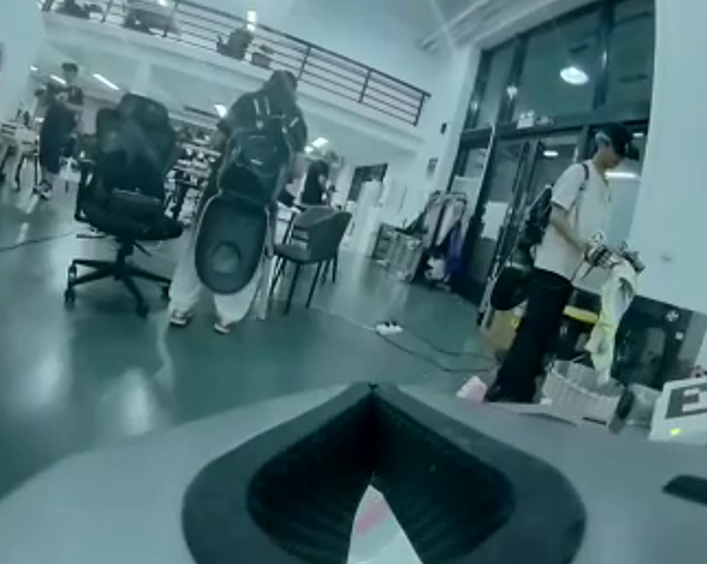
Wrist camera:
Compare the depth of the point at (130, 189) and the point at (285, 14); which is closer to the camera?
point at (130, 189)
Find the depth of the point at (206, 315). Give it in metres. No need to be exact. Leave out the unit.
1.9
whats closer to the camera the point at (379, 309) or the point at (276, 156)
point at (276, 156)
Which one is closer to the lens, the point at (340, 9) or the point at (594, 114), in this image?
point at (594, 114)
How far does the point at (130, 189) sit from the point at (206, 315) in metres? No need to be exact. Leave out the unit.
0.9
